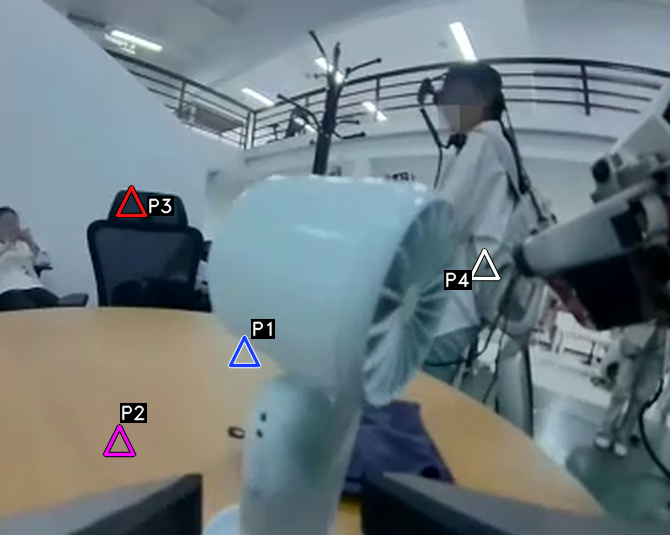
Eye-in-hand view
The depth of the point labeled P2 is 17 centimetres.
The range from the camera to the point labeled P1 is 44 centimetres.
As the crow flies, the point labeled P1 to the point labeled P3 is 105 centimetres.
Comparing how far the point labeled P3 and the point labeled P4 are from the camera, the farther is the point labeled P3.
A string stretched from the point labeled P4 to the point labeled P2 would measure 83 centimetres.
